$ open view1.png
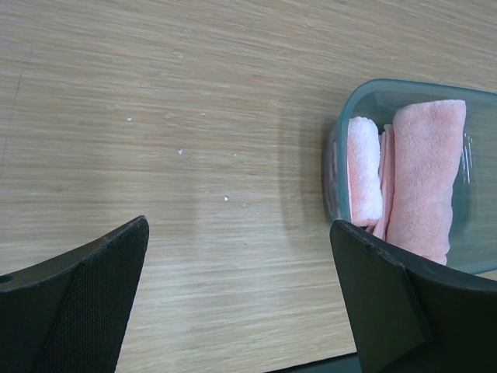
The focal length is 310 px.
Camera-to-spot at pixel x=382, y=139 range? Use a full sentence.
The spot at pixel x=382, y=139 is at a depth of 42.1 cm.
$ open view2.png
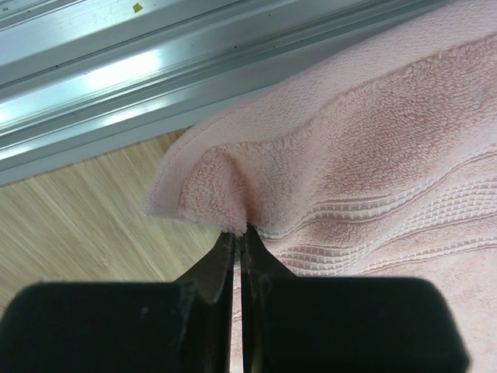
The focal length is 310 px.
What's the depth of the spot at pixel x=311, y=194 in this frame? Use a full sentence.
By my estimate, the spot at pixel x=311, y=194 is 13.2 cm from the camera.
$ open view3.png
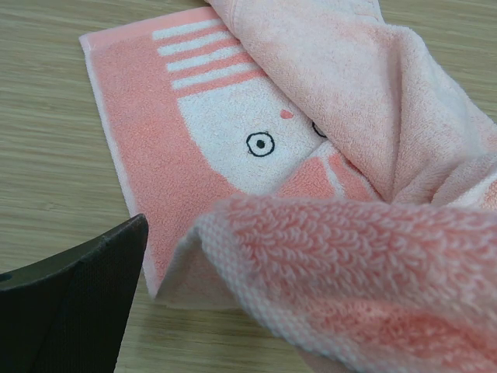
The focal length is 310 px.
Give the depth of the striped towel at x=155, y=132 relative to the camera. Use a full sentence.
Measured from the camera, the striped towel at x=155, y=132 is 21.9 cm away.
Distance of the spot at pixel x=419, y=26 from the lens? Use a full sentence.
The z-distance from the camera to the spot at pixel x=419, y=26 is 28.8 cm.
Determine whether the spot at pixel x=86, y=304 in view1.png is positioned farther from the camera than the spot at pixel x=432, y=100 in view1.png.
no
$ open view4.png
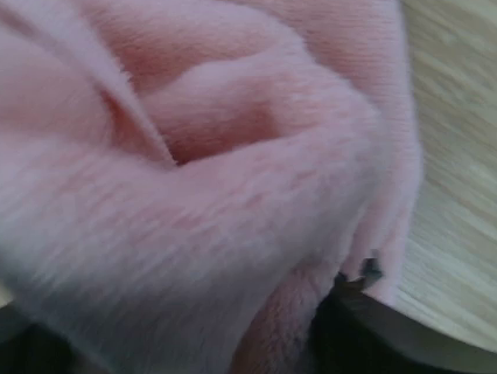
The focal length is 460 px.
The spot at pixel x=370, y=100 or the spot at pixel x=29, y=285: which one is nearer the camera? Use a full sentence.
Looking at the spot at pixel x=370, y=100 and the spot at pixel x=29, y=285, what sits nearer the lens is the spot at pixel x=29, y=285.
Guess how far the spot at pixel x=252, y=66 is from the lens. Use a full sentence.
The picture puts the spot at pixel x=252, y=66 at a depth of 12.2 cm.
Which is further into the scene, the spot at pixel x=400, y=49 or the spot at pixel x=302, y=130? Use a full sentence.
Comparing the spot at pixel x=400, y=49 with the spot at pixel x=302, y=130, the object at greater depth is the spot at pixel x=400, y=49.
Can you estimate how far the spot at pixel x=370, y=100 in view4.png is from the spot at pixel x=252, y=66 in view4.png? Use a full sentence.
Measured point to point, the spot at pixel x=252, y=66 in view4.png and the spot at pixel x=370, y=100 in view4.png are 4.1 cm apart.
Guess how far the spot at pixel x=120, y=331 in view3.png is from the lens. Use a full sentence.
The estimated depth of the spot at pixel x=120, y=331 in view3.png from the camera is 11.8 cm.
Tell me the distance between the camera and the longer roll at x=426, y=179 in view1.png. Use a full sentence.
The distance from the camera to the longer roll at x=426, y=179 in view1.png comes out to 37.1 cm.
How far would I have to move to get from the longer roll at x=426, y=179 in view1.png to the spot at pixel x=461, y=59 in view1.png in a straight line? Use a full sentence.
The straight-line distance between the longer roll at x=426, y=179 in view1.png and the spot at pixel x=461, y=59 in view1.png is 32.3 cm.
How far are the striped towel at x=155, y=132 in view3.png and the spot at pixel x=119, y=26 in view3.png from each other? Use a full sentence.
The distance separating the striped towel at x=155, y=132 in view3.png and the spot at pixel x=119, y=26 in view3.png is roughly 11.5 cm.
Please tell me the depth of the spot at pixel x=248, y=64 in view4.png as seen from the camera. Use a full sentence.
The z-distance from the camera to the spot at pixel x=248, y=64 in view4.png is 12.3 cm.
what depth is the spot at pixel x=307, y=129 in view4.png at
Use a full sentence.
Relative to the camera, the spot at pixel x=307, y=129 in view4.png sits at a depth of 10.9 cm.
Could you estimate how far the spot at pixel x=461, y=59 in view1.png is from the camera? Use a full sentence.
The spot at pixel x=461, y=59 in view1.png sits 54.1 cm from the camera.
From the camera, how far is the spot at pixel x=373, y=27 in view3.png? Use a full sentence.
Looking through the camera, the spot at pixel x=373, y=27 in view3.png is about 23.8 cm away.
